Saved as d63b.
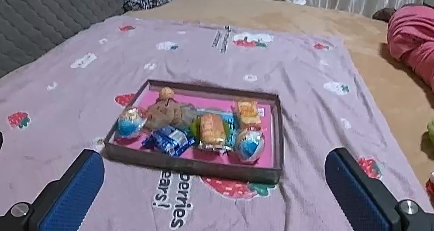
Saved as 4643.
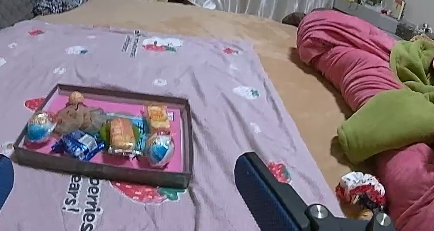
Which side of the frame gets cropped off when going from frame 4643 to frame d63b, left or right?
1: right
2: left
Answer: 1
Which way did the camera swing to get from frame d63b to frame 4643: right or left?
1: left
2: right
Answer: 2
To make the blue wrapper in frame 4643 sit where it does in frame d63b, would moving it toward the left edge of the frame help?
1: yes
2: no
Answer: 2
